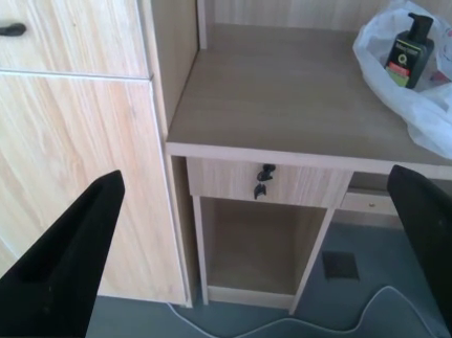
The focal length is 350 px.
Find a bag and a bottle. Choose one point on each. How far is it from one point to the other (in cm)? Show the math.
Bag: pixel (447, 110), depth ≈ 52.6 cm
Bottle: pixel (412, 46), depth ≈ 60.8 cm
Gap in the image plane ≈ 13.5 cm
Depth gap = 60.8 − 52.6 = 8.2 cm
Distance = √(gap in the image plane² + depth gap²) = √(13.5² + 8.2²) = 15.8 cm
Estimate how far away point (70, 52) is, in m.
0.465
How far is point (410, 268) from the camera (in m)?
1.153
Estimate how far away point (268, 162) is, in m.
0.567
